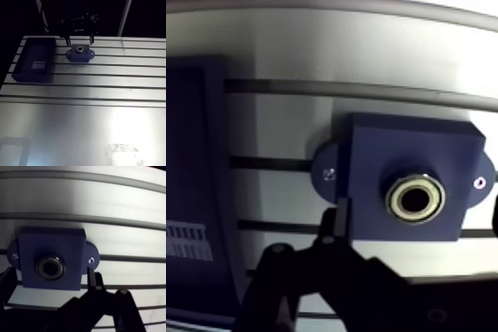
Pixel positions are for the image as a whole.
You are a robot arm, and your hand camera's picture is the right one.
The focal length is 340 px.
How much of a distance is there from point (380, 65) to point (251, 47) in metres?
0.073

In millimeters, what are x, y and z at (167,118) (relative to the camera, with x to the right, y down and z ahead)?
(-104, -29, 193)

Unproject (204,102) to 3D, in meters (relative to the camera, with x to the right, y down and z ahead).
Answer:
(-0.076, -0.037, 0.188)

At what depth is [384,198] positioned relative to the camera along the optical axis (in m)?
0.187

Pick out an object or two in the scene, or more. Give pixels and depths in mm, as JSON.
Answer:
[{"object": "housing", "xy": [373, 150], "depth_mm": 179}]

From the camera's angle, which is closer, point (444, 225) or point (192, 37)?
point (192, 37)

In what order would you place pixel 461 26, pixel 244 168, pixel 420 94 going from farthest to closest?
pixel 244 168, pixel 420 94, pixel 461 26

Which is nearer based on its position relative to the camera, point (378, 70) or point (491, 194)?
point (378, 70)

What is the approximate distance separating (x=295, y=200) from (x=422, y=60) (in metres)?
0.120

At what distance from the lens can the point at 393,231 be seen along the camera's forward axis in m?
0.203

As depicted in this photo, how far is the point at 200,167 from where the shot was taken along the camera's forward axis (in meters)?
0.208

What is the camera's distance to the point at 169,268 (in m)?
0.253

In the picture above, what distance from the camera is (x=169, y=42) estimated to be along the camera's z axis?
17.7 cm

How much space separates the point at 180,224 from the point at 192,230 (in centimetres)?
1.0

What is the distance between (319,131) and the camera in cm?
20.2

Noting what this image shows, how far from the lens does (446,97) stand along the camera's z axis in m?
0.194

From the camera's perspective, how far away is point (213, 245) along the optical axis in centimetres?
23.7

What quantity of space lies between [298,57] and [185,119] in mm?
79
